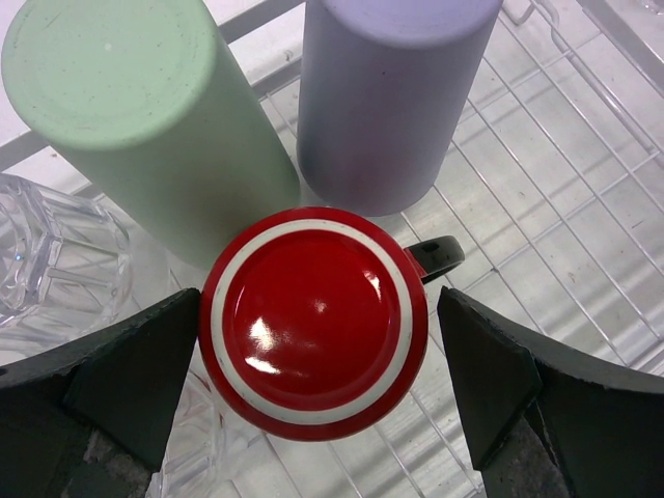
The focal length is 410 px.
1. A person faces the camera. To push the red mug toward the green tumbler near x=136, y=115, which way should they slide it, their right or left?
right
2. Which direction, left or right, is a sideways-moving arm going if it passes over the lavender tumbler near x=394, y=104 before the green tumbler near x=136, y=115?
left
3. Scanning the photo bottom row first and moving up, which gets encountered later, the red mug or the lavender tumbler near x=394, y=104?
the lavender tumbler
